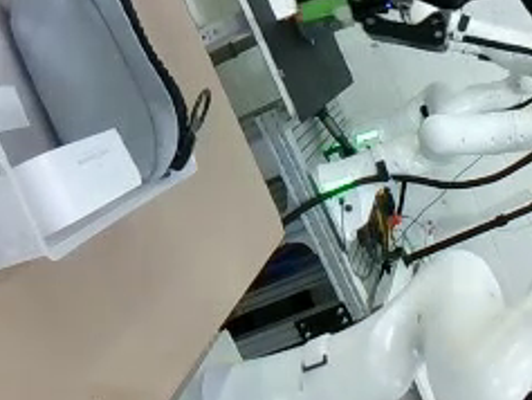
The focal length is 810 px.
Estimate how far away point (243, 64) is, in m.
2.24
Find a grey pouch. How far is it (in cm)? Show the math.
Location: (99, 79)
Edges: (50, 115), (146, 41)
Size in the image = sqrt((146 - 50)**2 + (115 - 41)**2) = 121 px
Real size ~ 9.9 cm
Distance = focal length * real size / size in the image = 810 * 9.9 / 121 = 66.3 cm
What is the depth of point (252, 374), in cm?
100.3
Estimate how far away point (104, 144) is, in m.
0.57
